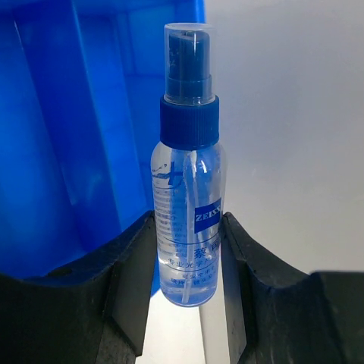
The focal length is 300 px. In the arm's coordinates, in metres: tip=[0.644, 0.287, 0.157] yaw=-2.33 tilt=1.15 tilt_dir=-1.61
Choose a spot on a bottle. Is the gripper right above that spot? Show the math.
Bottle: at (187, 174)
Going straight down, the gripper lands at: (46, 187)
Gap right in the image ~ -0.027 m (measured in the arm's xy plane; from this camera angle, the point appears right of the landing spot)
Gap up in the image ~ 0.028 m
Image right, in the arm's axes = (cos(yaw), sin(yaw)) = (cos(-2.33), sin(-2.33)) = (-0.688, -0.725)
Image up, in the arm's axes = (-sin(yaw), cos(yaw)) = (0.725, -0.688)
Move = gap right * image right + gap up * image up = -0.027 * (-0.688, -0.725) + 0.028 * (0.725, -0.688) = (0.039, 0.000) m
Goal = tip + move = (0.644, 0.287) + (0.039, 0.000) = (0.683, 0.287) m
Length of the move = sqrt(0.039**2 + 0.000**2) = 0.039 m
Lined up (within 0.02 m)? 0.039 >= 0.02, so no
